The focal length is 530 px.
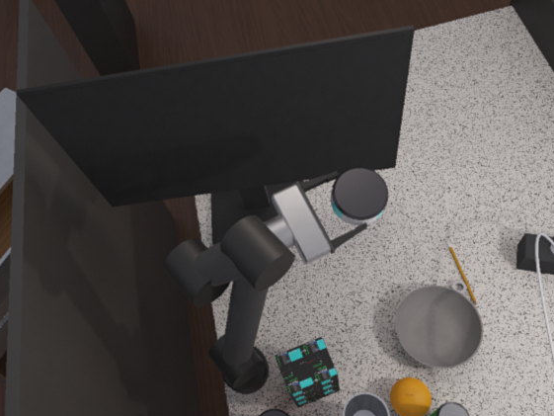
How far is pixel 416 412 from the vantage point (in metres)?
0.923

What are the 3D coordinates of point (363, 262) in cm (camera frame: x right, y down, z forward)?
(18.4, 11.5, 112.3)

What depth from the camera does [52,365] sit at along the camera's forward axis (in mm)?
812

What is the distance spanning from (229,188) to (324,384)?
0.434 m

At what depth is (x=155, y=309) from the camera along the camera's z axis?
144.5cm

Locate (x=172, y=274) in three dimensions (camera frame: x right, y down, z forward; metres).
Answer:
(-0.151, 0.095, 0.758)

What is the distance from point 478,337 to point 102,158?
2.528 feet

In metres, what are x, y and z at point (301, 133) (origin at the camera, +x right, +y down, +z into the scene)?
(0.044, -0.133, 0.952)

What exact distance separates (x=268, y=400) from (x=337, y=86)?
1.969 ft

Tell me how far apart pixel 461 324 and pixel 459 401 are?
143 millimetres

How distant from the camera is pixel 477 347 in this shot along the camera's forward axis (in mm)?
974

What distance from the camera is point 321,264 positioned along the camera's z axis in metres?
1.133

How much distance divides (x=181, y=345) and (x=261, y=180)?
775 millimetres

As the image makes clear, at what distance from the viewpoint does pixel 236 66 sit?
791 mm

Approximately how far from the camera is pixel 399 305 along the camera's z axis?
40.41 inches

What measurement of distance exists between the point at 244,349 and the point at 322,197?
458 mm

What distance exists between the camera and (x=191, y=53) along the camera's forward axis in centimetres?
240.2

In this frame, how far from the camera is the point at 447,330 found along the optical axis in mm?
1032
